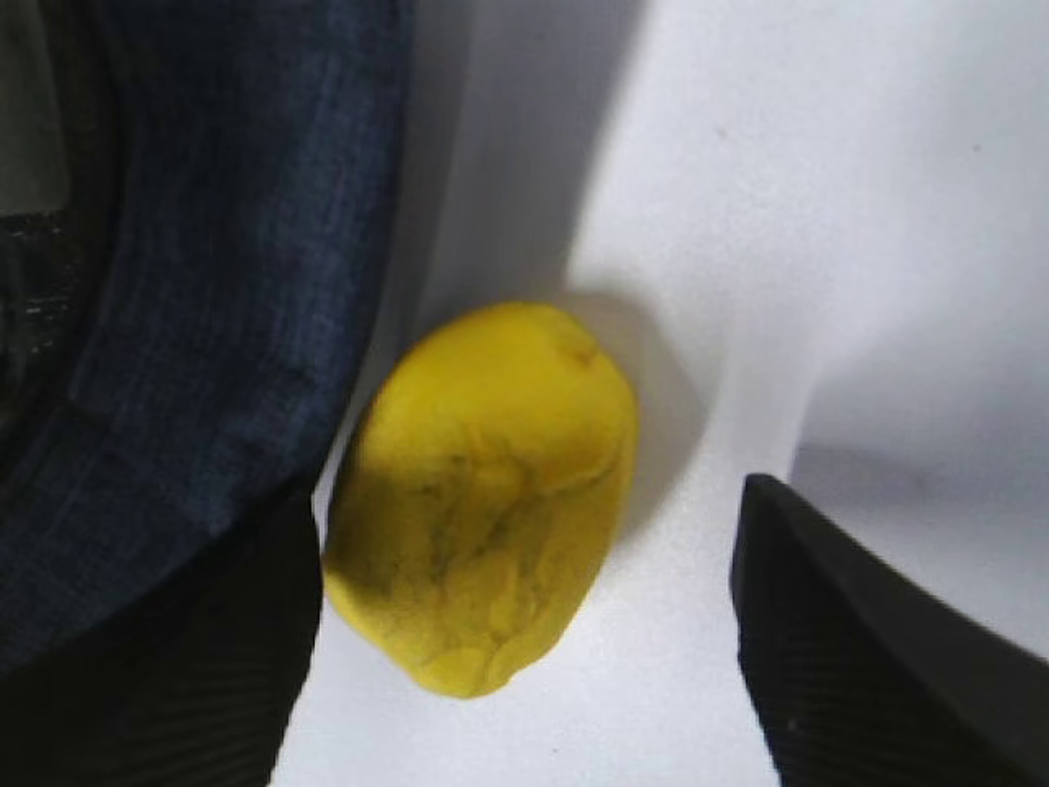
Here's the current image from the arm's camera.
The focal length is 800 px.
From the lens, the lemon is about 12.0 centimetres away.
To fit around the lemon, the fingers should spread 4.5 centimetres.
